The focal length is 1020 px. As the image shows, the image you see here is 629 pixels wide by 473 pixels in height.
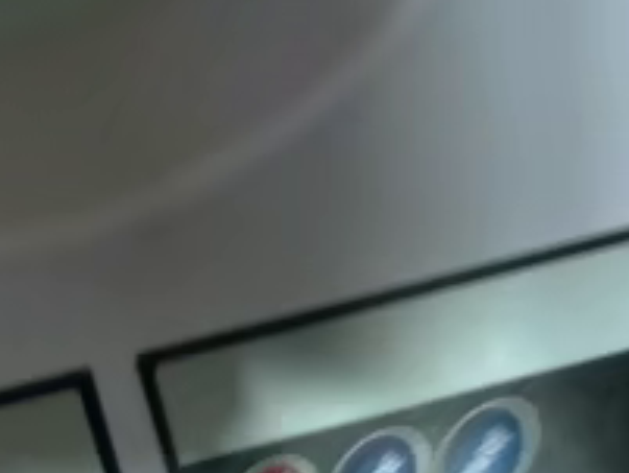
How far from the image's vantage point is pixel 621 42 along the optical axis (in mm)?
127

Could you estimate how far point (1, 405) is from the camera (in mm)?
120

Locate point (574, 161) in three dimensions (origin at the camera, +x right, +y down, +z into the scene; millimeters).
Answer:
(32, -9, 126)

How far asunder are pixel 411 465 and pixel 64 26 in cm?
6.7

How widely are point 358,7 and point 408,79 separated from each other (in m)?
0.013

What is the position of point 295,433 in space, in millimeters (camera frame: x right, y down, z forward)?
(-2, 25, 125)

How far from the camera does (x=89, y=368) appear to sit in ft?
0.396

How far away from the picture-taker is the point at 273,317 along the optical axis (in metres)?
0.123

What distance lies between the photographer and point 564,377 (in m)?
0.129

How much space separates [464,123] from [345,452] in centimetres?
4.3

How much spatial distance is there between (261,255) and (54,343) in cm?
2.7

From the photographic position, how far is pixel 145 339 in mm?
121

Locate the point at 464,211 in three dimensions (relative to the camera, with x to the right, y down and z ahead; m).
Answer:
(0.018, -0.003, 0.125)

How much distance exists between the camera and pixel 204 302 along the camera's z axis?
12.2 centimetres

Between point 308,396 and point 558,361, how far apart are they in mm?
32

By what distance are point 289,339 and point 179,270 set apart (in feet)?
0.051

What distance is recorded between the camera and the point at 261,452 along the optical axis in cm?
12.5

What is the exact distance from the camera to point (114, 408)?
12.2 cm
